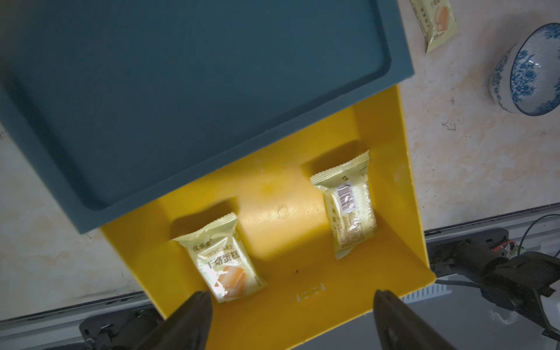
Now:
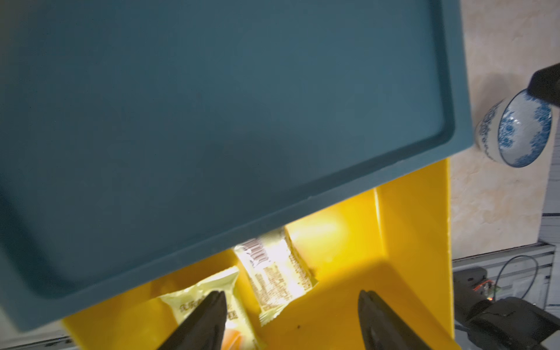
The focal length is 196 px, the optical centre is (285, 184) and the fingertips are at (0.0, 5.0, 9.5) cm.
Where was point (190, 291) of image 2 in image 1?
[200, 235]
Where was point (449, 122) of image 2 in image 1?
[383, 56]
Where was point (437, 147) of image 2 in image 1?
[376, 79]
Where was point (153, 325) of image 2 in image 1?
[175, 262]
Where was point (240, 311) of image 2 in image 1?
[241, 252]
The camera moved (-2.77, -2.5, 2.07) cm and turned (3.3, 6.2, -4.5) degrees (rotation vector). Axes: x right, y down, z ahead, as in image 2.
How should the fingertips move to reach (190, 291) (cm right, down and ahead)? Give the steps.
Match in image 1: (200, 235)
Lens distortion: small
With the camera's turn undone = (200, 235) rotated by (-3.3, -6.2, 4.5) degrees = (167, 242)
Parallax in y = 242 - 291 = -49 px
Pixels from centre = 242 - 184 = 58 px
Depth = (focal length × move down - pixels from centre × move ahead) / parallax = (196 × (-2.5) - 58 × 2.07) / (-49) = (-490 - 120.06) / (-49) = -610.06 / (-49) = 12.5 cm
Right of the camera ≈ -6.0 cm
Down from the camera ≈ 6.4 cm
From the fingertips = (right, down, depth) - fingertips = (-6.0, 6.4, 12.5) - (0.0, 5.0, 9.5) = (-6.0, 1.4, 3.0) cm
If I closed now, would that point be between the fingertips? no
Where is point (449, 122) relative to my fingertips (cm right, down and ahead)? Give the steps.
Match in image 1: (383, 56)
Lens distortion: small
With the camera's turn undone = (383, 56) rotated by (-3.3, -6.2, 4.5) degrees = (363, 84)
Parallax in x = 363 - 449 = -86 px
Pixels from centre = 363 - 285 = 78 px
Depth = (focal length × move right - pixels from centre × move ahead) / parallax = (196 × (-2.77) - 78 × 2.07) / (-86) = (-542.92 - 161.46) / (-86) = -704.38 / (-86) = 8.2 cm
Right of the camera ≈ 6.8 cm
Down from the camera ≈ -2.4 cm
From the fingertips = (right, down, depth) - fingertips = (6.8, -2.4, 8.2) - (0.0, 5.0, 9.5) = (6.8, -7.4, -1.3) cm
If I closed now, would that point be between the fingertips? no
